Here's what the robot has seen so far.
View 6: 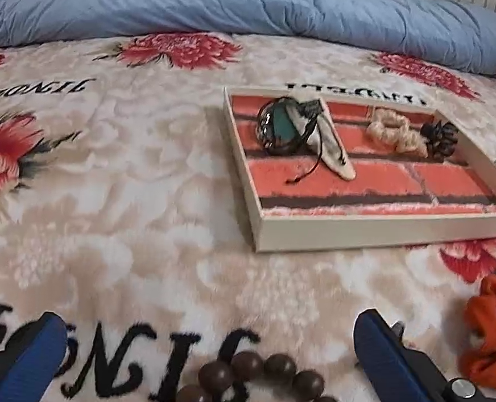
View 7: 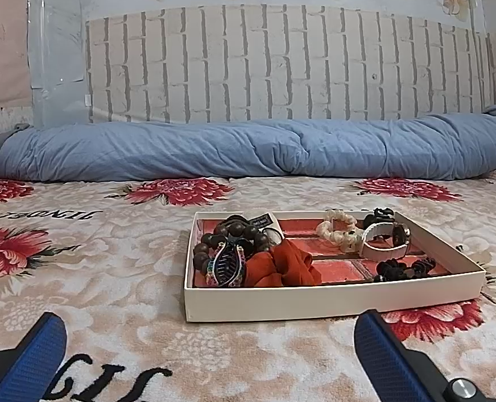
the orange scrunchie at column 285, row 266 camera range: 33.3 cm
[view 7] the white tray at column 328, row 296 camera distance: 30.6 cm
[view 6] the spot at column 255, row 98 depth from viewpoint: 43.0 cm
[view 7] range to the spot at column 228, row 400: 21.3 cm
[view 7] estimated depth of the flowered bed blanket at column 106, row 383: 21.5 cm
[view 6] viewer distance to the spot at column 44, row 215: 26.6 cm
